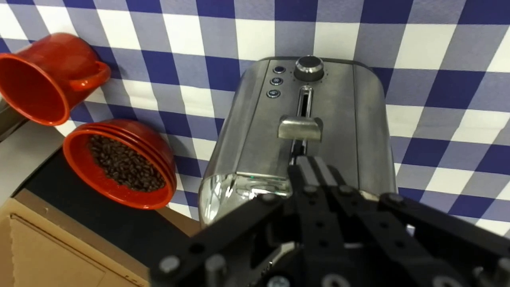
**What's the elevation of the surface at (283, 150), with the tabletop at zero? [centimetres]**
Its height is 13.8 centimetres.

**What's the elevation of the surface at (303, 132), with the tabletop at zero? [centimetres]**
Its height is 13.8 centimetres.

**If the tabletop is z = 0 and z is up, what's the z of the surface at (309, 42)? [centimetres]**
Its height is 0.0 centimetres.

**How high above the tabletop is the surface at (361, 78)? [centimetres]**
Its height is 4.0 centimetres.

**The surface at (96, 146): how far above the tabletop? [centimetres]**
Its height is 3.4 centimetres.

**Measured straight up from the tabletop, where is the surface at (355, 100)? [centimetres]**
Its height is 7.3 centimetres.

